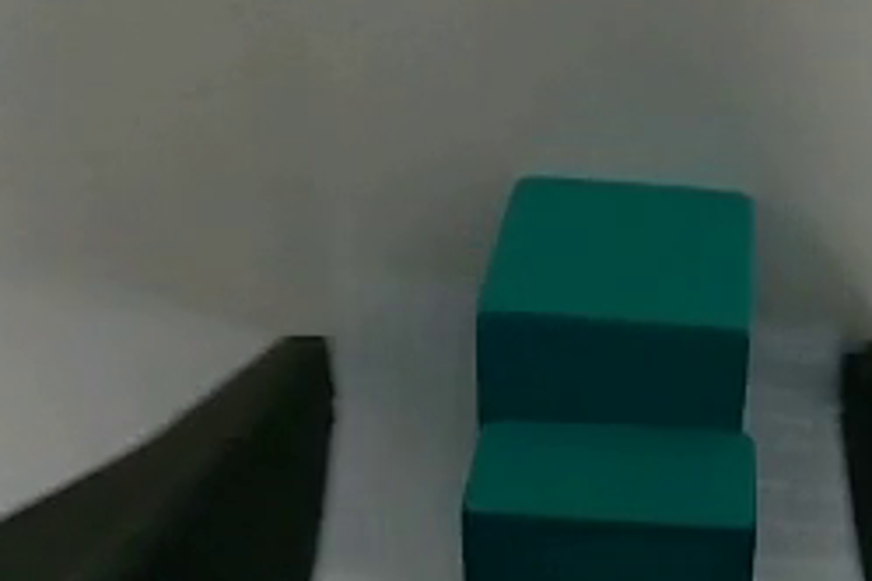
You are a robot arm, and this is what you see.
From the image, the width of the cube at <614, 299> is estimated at 2.4 centimetres.
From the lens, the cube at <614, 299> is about 12.3 centimetres away.
